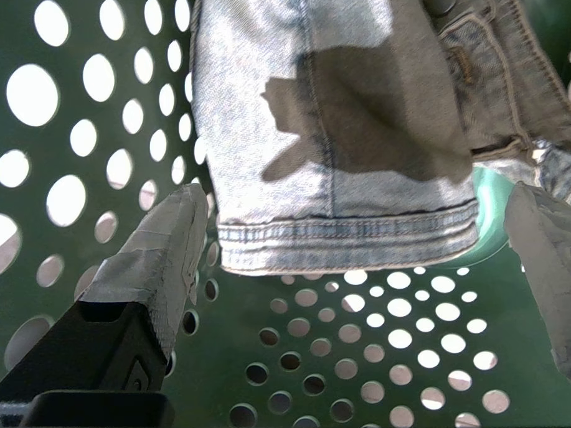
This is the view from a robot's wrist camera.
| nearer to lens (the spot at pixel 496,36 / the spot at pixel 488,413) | the spot at pixel 496,36 |
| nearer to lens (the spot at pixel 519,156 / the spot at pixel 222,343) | the spot at pixel 519,156 |
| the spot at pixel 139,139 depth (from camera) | 181 mm |
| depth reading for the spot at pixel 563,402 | 197 mm |
